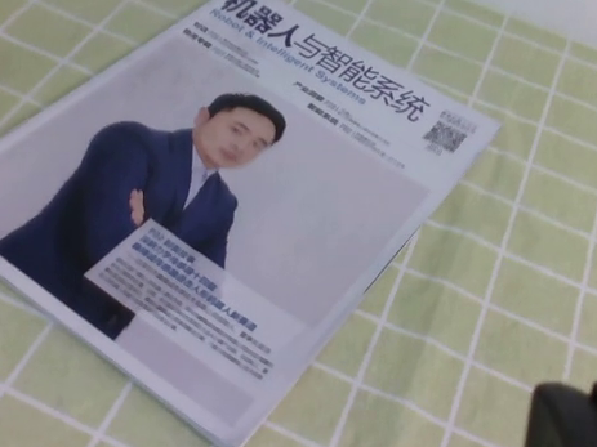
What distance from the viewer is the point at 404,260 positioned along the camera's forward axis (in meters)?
0.439

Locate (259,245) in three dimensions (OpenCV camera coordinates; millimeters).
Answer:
(-21, 12, 426)

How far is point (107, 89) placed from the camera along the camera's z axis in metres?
0.477

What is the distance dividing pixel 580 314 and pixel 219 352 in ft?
0.670

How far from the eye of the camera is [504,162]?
1.656 ft

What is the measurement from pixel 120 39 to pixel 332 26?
151 millimetres

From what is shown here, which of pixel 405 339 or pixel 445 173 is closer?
pixel 405 339

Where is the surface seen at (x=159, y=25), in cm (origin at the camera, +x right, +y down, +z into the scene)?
(-9.4, -13.5, 52.5)

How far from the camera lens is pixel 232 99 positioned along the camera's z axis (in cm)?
49.3

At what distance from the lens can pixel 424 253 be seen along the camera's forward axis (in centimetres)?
44.5

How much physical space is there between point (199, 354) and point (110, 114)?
6.71 inches

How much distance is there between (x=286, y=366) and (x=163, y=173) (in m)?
0.138

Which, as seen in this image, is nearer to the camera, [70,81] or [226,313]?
[226,313]

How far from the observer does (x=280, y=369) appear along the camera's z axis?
1.250 ft

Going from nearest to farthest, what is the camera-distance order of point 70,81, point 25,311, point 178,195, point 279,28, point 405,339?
point 25,311
point 405,339
point 178,195
point 70,81
point 279,28

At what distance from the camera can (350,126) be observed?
49.8 cm

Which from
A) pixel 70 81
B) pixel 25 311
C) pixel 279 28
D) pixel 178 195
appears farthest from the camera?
pixel 279 28

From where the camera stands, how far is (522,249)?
0.461 m

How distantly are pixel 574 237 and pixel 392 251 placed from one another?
117mm

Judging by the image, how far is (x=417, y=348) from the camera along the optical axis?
0.404 m

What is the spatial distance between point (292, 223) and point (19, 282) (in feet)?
0.491

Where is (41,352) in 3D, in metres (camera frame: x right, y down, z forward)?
(-0.122, 0.061, 0.364)

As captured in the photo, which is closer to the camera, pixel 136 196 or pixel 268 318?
pixel 268 318
